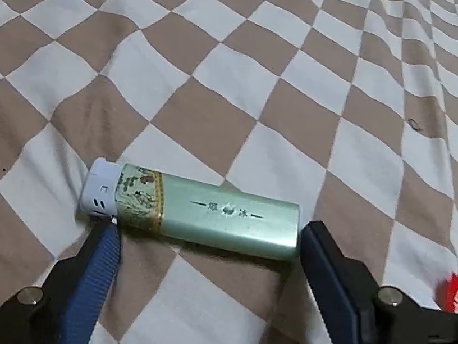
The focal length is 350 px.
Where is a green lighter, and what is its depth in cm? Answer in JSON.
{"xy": [190, 213], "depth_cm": 11.5}
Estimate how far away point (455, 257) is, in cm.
12.8
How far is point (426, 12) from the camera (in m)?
0.300
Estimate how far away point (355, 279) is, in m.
0.080
